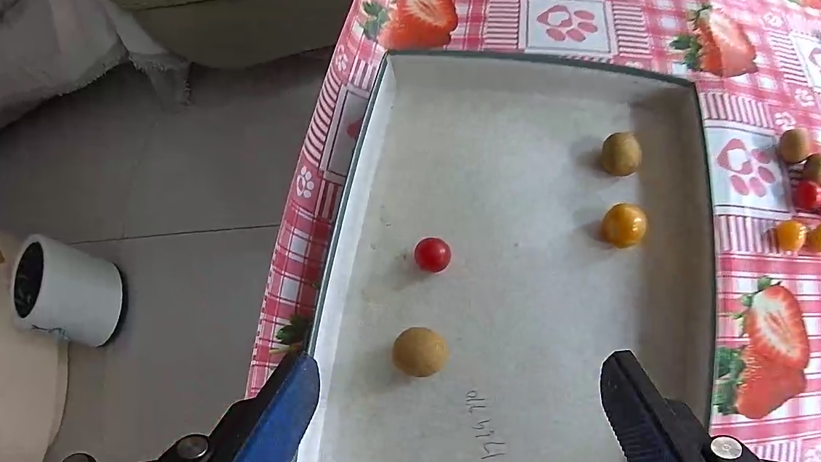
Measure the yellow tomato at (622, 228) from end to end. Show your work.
Actual span ≈ 2.6 cm
Opposite edges: (614, 246), (635, 204)
Span in pixels = √((635 − 614)² + (246 − 204)²) = 47 px
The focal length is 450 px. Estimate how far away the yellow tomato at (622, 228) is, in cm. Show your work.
Distance = focal length × actual span ÷ span in pixels = 450 × 2.6 ÷ 47 = 24.9 cm
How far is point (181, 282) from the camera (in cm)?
91.6
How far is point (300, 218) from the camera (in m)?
0.251
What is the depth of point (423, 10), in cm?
33.6
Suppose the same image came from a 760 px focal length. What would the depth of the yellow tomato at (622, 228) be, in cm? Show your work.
Distance = focal length × actual span ÷ span in pixels = 760 × 2.6 ÷ 47 = 42.0 cm
